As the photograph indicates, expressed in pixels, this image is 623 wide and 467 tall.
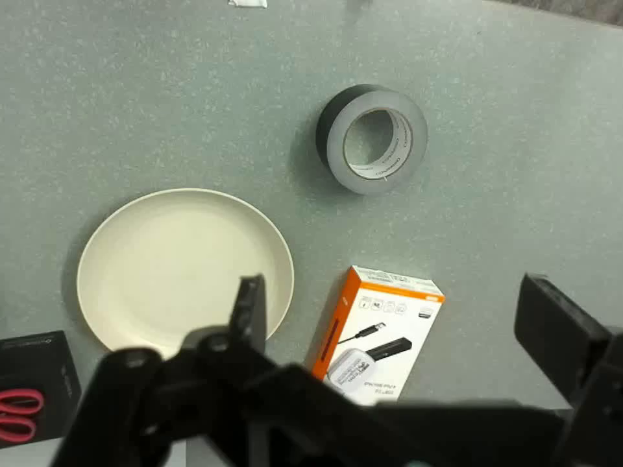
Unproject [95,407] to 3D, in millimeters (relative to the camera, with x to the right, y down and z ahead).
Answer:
(-42, 34, 92)

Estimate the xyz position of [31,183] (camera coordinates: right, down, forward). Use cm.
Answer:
(-30.3, -5.4, 50.6)

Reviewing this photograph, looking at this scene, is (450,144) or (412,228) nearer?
(450,144)

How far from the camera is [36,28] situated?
45.1cm

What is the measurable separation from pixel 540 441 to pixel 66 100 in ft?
1.713

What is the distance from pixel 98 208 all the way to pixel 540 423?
0.530 meters

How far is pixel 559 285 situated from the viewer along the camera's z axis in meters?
0.741

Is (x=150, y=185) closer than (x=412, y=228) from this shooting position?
Yes

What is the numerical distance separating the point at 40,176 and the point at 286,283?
303 mm

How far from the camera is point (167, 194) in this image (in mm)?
519

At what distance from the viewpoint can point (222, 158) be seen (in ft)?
1.786

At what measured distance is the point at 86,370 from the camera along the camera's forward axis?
616mm

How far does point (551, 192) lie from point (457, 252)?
0.152 m

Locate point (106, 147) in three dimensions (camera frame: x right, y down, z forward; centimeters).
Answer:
(-22.2, -9.3, 51.0)

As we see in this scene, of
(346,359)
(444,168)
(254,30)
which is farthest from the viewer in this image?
(346,359)

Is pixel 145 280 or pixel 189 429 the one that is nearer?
pixel 189 429

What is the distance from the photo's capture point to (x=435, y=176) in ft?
2.016

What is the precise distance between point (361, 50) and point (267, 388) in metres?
0.499

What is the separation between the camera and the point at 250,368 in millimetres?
105

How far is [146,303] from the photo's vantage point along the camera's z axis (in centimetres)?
58.9

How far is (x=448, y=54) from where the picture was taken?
55.2 cm

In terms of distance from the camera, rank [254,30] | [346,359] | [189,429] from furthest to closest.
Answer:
[346,359] → [254,30] → [189,429]

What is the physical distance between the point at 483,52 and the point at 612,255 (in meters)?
0.399
